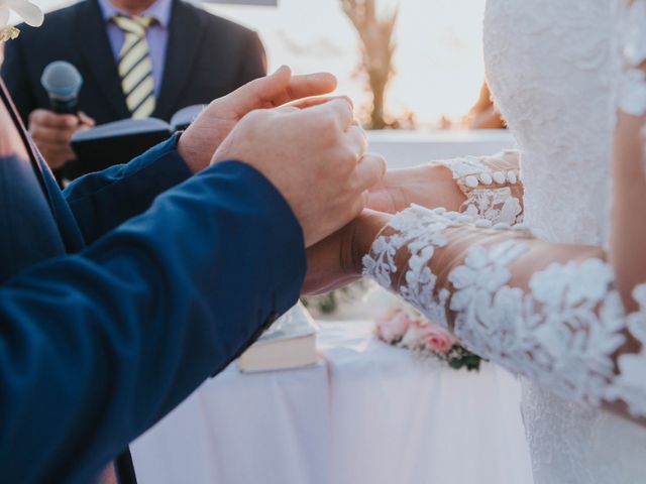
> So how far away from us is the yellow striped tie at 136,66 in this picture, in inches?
84.0 inches
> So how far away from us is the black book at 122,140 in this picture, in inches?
64.8 inches
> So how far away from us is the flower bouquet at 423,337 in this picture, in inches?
65.6 inches
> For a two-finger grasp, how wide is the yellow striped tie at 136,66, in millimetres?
69 millimetres
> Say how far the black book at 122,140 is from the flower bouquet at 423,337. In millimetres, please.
589 millimetres
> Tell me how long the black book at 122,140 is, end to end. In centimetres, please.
25.2 centimetres
